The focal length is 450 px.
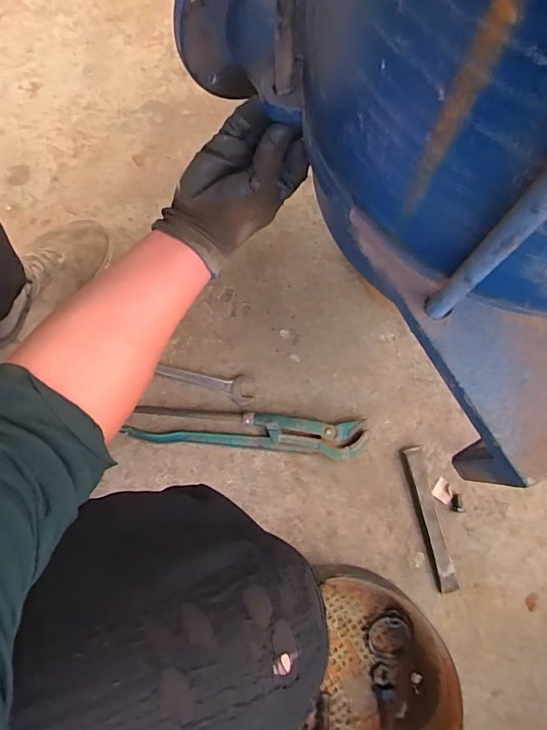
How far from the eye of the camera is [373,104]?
0.252 metres

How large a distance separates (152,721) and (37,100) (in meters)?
0.966

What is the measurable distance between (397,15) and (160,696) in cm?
34.9

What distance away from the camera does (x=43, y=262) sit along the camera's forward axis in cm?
65.8

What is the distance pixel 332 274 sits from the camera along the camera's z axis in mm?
752

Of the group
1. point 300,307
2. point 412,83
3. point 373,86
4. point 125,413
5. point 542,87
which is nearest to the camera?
point 542,87

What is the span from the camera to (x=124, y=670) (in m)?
0.235

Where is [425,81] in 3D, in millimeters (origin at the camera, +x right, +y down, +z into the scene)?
(71, -133, 211)

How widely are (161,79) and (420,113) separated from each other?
0.776m

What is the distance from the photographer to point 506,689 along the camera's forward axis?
624 mm

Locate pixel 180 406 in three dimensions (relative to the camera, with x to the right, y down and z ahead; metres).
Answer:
(-0.146, 0.065, 0.706)

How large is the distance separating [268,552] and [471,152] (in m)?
0.253

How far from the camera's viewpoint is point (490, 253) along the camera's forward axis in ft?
0.769

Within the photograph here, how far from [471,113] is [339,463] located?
1.790 ft

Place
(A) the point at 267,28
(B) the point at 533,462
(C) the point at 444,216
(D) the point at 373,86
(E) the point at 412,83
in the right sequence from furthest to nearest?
1. (A) the point at 267,28
2. (B) the point at 533,462
3. (C) the point at 444,216
4. (D) the point at 373,86
5. (E) the point at 412,83

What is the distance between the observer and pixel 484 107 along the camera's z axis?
19.7 centimetres

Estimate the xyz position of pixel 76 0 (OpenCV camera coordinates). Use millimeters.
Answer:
(-380, -702, 867)

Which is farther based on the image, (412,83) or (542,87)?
(412,83)

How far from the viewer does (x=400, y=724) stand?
614mm

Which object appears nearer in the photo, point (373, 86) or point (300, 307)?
point (373, 86)

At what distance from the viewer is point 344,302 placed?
0.741 metres

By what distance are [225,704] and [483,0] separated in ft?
1.097
